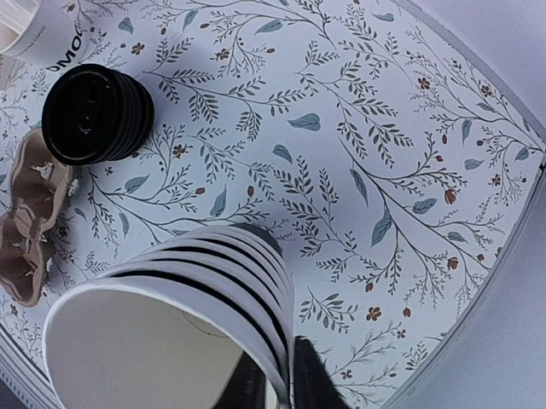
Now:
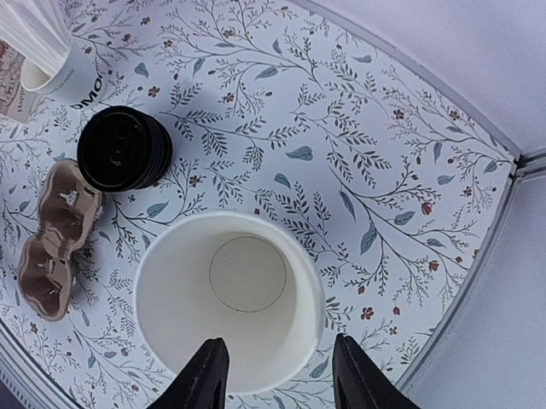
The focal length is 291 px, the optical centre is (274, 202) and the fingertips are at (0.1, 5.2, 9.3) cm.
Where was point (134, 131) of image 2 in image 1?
[105, 93]
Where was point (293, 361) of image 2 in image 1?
out of view
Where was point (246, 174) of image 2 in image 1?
[240, 144]
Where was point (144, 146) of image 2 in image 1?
[114, 111]
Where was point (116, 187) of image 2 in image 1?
[84, 159]
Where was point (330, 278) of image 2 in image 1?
[334, 272]
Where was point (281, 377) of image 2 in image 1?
out of view
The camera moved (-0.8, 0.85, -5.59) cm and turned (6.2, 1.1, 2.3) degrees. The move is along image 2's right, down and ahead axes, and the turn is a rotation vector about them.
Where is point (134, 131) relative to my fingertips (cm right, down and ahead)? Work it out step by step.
In image 1: (105, 93)
Lens distortion: too large to triangulate
Depth by eye ≈ 27.1 cm
Right of the camera ≈ -14.5 cm
Down from the camera ≈ -7.3 cm
From the fingertips = (right, down, depth) − fingertips = (-14.5, -7.3, 27.1) − (0.1, 5.2, 9.3) = (-14.6, -12.5, 17.8) cm
Is that point where the fingertips would close? no
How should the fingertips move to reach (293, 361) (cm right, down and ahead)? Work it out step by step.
In image 1: out of view, so can't triangulate
Depth by eye ≈ 12.4 cm
Right of the camera ≈ 0.9 cm
Down from the camera ≈ 7.6 cm
From the fingertips = (right, down, depth) − fingertips = (0.9, 7.6, 12.4) − (0.1, 5.2, 9.3) = (0.8, 2.4, 3.1) cm
Is that point where the fingertips would close? no
